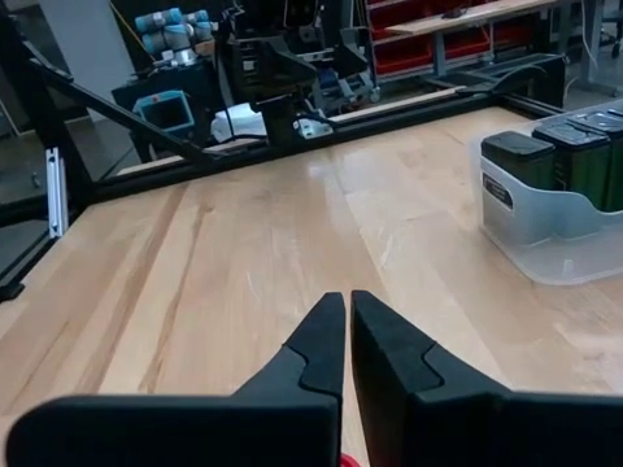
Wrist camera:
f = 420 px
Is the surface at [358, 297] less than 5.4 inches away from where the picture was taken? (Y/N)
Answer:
Y
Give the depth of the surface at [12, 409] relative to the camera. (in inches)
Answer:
12.5 inches
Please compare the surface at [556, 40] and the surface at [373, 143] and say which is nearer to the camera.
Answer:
The surface at [373, 143]
